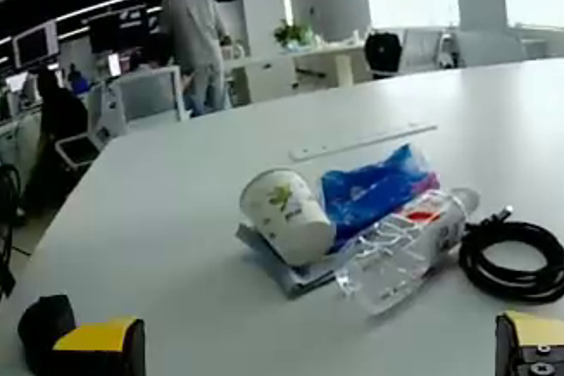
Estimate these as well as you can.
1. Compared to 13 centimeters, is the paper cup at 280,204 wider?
no
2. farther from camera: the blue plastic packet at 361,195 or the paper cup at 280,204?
blue plastic packet
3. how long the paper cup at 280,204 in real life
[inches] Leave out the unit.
3.9
